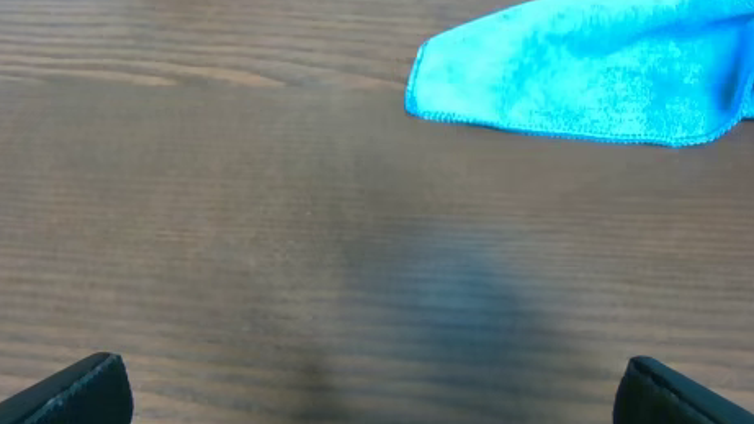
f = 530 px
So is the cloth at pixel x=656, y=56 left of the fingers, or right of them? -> right
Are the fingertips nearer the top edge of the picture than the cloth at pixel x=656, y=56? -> no
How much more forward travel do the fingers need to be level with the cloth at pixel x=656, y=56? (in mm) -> approx. 236 mm
